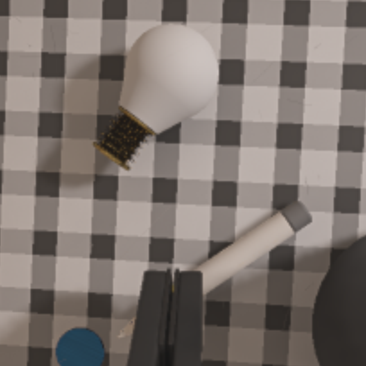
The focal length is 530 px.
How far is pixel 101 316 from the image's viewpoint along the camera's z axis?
0.208m

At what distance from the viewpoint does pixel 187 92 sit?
18.1cm

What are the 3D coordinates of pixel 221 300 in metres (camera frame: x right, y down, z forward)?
(0.015, 0.046, 0.204)

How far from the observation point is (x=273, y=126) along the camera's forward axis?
0.677 ft

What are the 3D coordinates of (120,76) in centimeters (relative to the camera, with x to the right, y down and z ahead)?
(-2.4, -4.1, 21.3)

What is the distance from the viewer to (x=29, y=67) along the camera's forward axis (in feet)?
0.709

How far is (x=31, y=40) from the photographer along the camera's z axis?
8.54 inches

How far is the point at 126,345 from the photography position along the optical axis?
20.6cm

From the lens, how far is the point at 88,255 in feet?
0.687

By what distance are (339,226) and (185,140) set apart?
0.222 feet

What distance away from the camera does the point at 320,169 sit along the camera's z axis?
0.668ft

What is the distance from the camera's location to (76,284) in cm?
20.9

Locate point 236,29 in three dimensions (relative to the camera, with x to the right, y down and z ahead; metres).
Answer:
(0.020, -0.058, 0.210)
